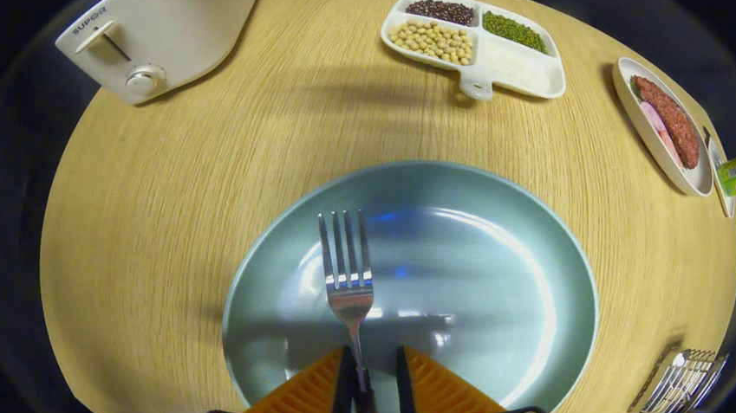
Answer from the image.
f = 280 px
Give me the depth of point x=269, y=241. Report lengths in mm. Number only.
131
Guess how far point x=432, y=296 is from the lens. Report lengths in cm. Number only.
14.7
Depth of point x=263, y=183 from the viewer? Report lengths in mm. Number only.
174
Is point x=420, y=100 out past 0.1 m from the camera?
yes
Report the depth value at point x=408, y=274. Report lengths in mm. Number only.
150
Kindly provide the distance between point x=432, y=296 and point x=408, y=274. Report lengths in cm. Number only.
2.0
